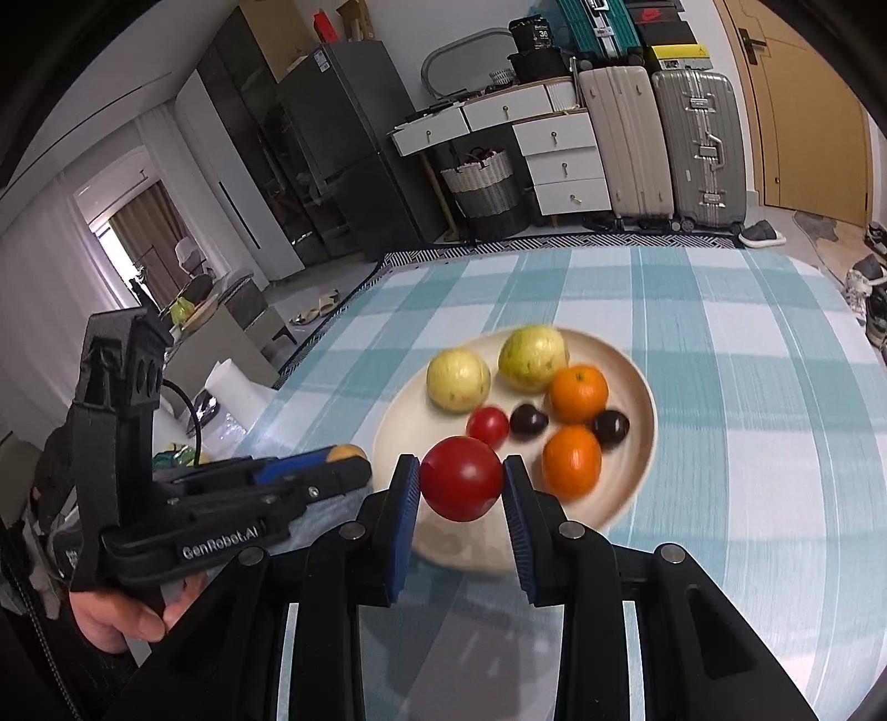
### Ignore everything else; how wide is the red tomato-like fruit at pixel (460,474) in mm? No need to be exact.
The span of the red tomato-like fruit at pixel (460,474) from edge to edge is 30 millimetres.

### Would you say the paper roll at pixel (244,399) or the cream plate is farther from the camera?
Of the paper roll at pixel (244,399) and the cream plate, the one with the larger depth is the paper roll.

